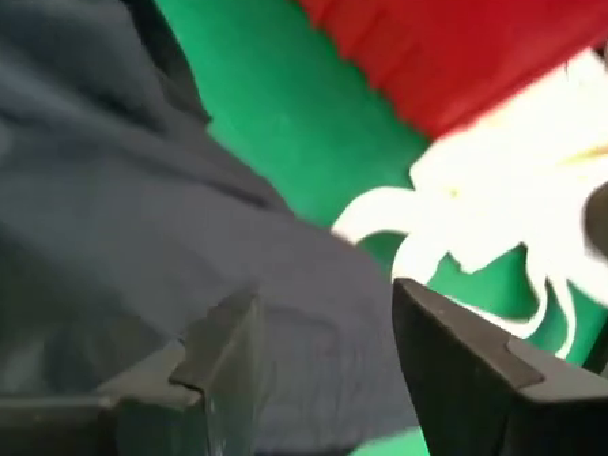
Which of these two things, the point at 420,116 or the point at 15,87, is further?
the point at 420,116

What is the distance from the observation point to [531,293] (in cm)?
35.6

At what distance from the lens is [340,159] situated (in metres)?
0.326

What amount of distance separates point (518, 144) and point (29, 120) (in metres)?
0.364

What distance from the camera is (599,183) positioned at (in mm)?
389

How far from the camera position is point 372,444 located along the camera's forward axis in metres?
0.272

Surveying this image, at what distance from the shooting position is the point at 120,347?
0.226 m

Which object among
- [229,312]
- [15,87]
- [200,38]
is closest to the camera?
[229,312]

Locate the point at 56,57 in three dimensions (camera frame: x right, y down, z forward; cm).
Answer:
(-13.2, -9.1, 23.0)

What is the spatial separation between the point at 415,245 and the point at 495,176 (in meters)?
0.103

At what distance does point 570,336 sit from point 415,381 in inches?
12.49

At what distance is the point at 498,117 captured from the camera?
0.378 meters

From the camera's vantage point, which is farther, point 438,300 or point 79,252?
point 79,252

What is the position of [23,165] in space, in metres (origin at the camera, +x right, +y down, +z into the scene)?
(-0.149, -0.033, 0.228)

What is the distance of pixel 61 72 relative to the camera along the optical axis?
9.17 inches

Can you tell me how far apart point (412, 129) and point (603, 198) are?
0.566 ft

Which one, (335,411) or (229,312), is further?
(335,411)

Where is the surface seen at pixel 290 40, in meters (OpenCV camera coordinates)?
(-0.011, -0.145, 0.338)

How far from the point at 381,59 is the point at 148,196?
205 mm

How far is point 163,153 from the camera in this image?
0.817ft

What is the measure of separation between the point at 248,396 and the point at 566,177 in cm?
39.7

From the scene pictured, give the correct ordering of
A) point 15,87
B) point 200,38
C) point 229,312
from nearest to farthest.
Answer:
1. point 229,312
2. point 15,87
3. point 200,38

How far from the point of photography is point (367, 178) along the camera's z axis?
1.083 ft
